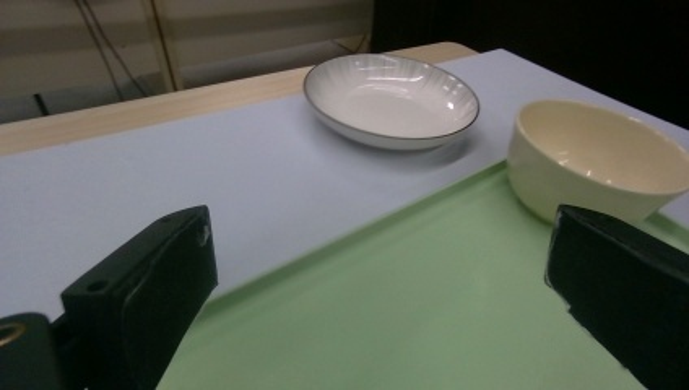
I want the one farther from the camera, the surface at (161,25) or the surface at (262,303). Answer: the surface at (161,25)
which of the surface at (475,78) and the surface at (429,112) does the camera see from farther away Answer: the surface at (475,78)
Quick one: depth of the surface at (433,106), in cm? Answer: approx. 38.6 centimetres
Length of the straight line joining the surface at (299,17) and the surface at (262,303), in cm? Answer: approx. 150.4 centimetres
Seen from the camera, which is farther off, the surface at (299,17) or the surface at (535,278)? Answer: the surface at (299,17)
